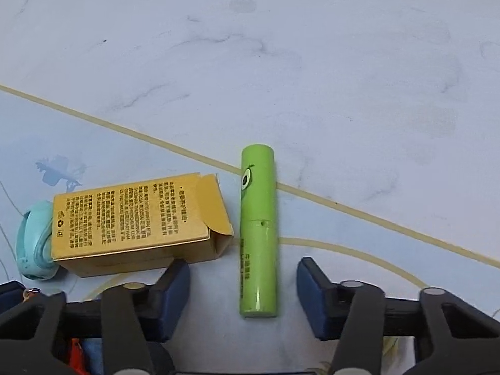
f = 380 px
> Measure the straight-line distance from the green tube at (259,175) to the box at (130,227). In metres, please.
It's about 0.06 metres.
> For the box at (130,227) and the green tube at (259,175), whose distance to the camera is larger?
It's the green tube.
